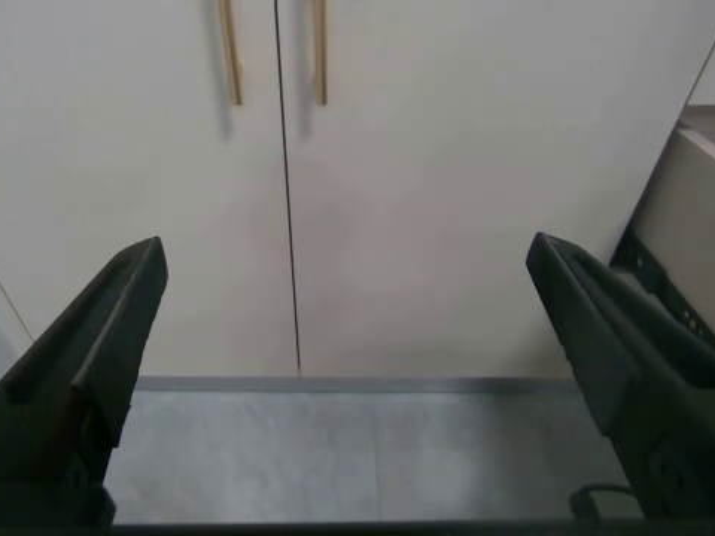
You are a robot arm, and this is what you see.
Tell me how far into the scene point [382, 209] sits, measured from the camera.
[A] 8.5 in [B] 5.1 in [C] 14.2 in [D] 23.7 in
D
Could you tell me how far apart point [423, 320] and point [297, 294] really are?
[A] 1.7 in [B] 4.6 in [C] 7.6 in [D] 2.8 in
C
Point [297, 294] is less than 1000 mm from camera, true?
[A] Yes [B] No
A
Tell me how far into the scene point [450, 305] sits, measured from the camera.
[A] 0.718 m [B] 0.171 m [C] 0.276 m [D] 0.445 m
A
